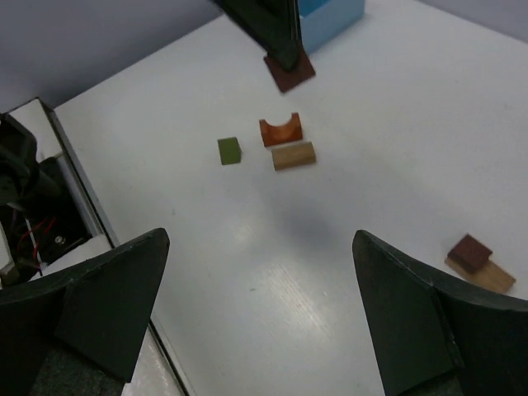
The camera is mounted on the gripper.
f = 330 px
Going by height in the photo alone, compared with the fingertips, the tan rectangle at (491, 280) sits lower.
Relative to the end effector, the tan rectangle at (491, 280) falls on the right.
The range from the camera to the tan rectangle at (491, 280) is 0.33 m.
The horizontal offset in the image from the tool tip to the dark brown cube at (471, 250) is 0.21 m right.
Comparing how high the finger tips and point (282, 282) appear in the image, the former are higher.
